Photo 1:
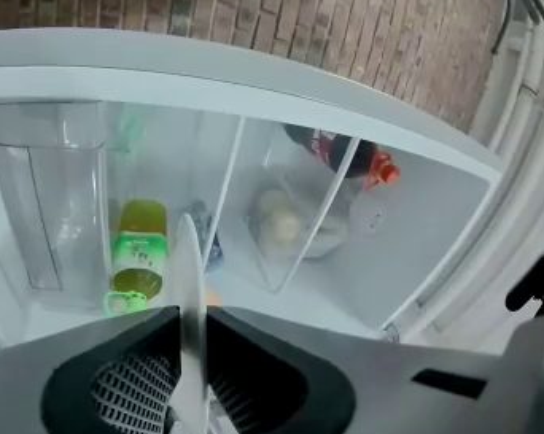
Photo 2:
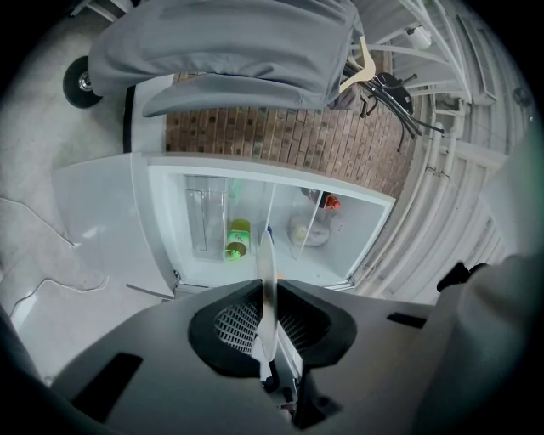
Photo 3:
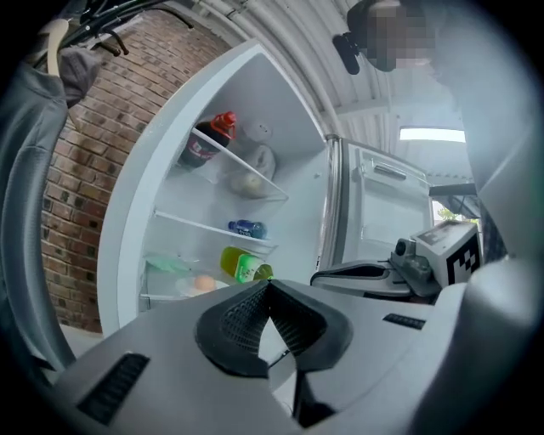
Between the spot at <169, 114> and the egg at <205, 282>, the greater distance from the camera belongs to the egg at <205, 282>.
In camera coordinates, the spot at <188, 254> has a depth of 46.5 cm.
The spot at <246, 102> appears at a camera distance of 32.8 cm.
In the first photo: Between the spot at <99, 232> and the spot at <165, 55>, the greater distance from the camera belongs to the spot at <99, 232>.
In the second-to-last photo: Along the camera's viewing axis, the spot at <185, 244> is 42.9 cm out.
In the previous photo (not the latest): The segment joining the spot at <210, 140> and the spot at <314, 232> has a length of 85.6 cm.
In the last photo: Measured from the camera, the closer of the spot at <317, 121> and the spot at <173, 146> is the spot at <173, 146>.
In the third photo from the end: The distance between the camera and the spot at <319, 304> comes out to 58.5 cm.
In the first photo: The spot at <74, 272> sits 27.7 cm from the camera.
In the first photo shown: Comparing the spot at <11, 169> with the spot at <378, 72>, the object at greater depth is the spot at <378, 72>.
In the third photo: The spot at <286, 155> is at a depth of 55.1 cm.
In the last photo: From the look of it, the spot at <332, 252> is 35.2 cm from the camera.
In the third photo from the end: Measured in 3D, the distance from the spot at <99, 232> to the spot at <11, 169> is 13.8 cm.
